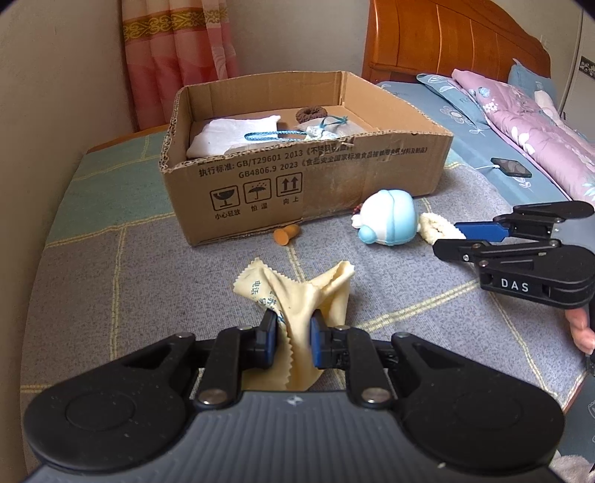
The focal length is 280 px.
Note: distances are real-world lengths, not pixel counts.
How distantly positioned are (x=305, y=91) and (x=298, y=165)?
0.270 metres

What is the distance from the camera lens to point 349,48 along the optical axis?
1.045 m

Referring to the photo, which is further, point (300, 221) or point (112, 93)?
point (112, 93)

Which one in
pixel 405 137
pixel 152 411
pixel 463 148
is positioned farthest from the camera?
pixel 463 148

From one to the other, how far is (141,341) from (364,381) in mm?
166

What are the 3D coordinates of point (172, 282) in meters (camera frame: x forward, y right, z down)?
(0.202, -0.095, 0.026)

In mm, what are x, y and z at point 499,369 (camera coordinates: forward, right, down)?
(154, 158, 92)

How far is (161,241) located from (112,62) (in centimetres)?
61.5

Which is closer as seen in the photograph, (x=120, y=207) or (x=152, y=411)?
(x=152, y=411)

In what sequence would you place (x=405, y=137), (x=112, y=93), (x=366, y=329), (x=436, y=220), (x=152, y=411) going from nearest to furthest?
1. (x=152, y=411)
2. (x=366, y=329)
3. (x=405, y=137)
4. (x=436, y=220)
5. (x=112, y=93)

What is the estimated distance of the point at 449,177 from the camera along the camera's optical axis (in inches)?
12.11

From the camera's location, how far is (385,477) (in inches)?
1.38

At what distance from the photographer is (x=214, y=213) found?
20.4 centimetres

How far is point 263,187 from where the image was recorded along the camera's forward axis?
202 millimetres

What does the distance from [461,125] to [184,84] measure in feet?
2.991

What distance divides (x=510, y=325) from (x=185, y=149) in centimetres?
37.4

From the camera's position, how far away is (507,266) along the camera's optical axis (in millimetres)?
138

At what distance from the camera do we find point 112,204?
26.2cm

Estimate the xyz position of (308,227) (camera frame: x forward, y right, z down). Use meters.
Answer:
(0.245, 0.013, -0.019)

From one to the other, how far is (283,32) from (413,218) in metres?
1.173

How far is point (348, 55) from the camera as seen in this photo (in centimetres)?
107.4

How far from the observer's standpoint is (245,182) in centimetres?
19.3

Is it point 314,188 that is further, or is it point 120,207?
point 120,207
